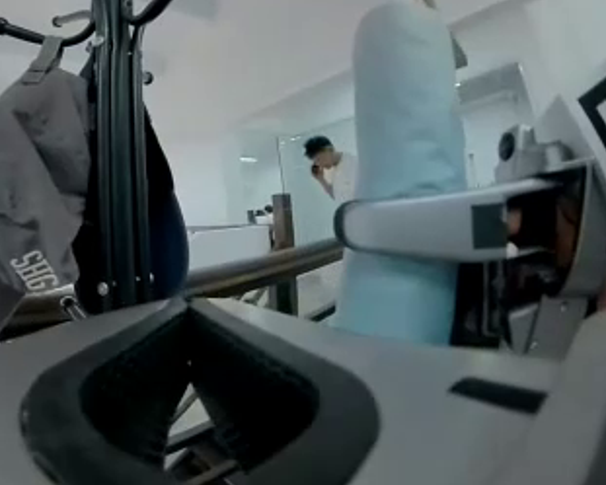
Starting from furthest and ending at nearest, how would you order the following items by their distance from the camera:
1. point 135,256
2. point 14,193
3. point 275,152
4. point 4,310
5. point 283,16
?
point 275,152, point 283,16, point 135,256, point 4,310, point 14,193

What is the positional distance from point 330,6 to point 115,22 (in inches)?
106.89

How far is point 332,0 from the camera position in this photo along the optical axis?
213.7 cm

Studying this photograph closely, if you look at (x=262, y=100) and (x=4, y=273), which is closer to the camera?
(x=4, y=273)

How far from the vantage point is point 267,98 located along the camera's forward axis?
109.43 inches

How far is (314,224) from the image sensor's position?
4818 mm

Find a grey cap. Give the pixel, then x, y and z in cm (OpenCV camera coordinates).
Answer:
(2, 215), at (-19.5, -0.4, 13.2)

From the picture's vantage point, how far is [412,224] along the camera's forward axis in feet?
0.51

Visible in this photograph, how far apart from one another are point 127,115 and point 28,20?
4.05 metres

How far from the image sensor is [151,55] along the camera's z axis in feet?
11.09

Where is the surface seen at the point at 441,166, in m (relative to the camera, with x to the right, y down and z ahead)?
(0.083, -0.040, 0.177)

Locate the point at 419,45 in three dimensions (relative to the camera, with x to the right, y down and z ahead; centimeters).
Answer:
(8.0, -11.1, 16.2)

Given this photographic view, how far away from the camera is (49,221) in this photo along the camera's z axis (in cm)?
15.2

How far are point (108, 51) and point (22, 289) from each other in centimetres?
23.0

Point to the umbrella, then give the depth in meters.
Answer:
(406, 166), 0.176 meters

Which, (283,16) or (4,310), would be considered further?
(283,16)

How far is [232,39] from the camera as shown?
114.24 inches

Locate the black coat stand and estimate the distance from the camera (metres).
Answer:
[121, 39], 0.201 metres

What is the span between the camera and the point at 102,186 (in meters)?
0.21

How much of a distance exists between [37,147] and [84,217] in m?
0.07
